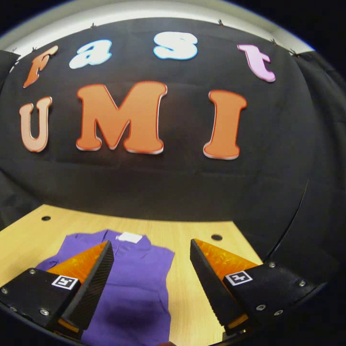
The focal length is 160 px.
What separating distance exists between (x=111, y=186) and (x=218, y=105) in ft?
1.903

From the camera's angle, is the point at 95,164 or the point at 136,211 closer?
the point at 95,164

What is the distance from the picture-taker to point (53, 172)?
576 mm

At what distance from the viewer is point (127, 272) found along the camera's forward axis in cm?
36.3

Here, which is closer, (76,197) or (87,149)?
(87,149)

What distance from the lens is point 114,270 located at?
36.2cm

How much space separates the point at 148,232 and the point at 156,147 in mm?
413

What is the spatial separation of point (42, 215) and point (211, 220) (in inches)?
35.22

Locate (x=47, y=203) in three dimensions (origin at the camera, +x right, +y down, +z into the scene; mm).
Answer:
(-718, 203, 653)

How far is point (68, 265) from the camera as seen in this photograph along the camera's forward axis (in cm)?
7.7

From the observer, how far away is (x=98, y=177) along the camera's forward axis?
0.609 m

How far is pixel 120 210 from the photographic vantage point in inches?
27.37

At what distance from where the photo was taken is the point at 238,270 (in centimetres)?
8.1

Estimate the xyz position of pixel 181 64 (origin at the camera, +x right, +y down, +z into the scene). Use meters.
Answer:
(0.058, -0.461, 0.442)

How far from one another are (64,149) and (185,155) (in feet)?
1.698

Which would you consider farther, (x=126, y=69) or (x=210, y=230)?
(x=210, y=230)

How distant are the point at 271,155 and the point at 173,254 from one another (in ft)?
2.051

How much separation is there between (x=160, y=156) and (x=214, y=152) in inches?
8.54

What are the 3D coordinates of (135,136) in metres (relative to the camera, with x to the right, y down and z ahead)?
(-0.132, -0.153, 0.535)

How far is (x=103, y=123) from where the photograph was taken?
0.503 metres

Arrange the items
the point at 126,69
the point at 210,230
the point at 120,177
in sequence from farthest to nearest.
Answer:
the point at 210,230 > the point at 120,177 > the point at 126,69

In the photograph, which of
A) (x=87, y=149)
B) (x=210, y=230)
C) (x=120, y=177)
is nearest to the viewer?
(x=87, y=149)

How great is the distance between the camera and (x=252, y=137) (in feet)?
1.869
